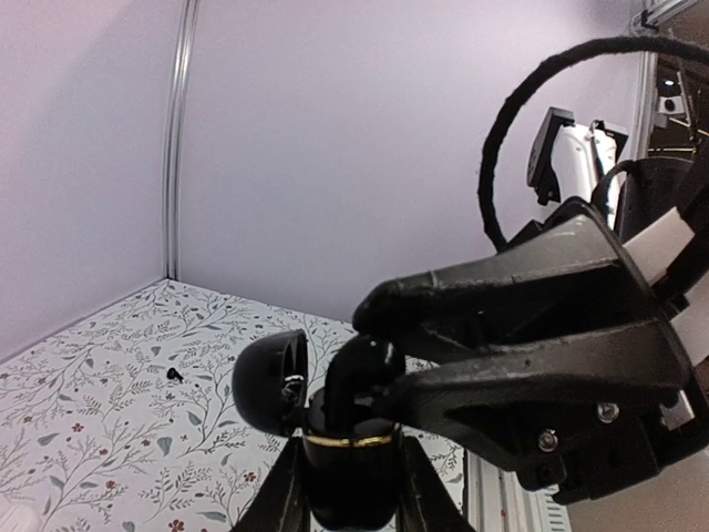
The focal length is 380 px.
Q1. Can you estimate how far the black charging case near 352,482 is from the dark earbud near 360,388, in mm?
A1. About 20 mm.

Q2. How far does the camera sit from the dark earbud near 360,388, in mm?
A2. About 73 mm.

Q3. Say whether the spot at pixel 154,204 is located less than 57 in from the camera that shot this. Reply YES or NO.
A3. YES.

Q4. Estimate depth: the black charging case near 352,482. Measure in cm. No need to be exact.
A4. About 7 cm.

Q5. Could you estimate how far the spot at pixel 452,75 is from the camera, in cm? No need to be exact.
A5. About 66 cm.

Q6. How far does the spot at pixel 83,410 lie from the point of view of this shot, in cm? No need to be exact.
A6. About 39 cm.

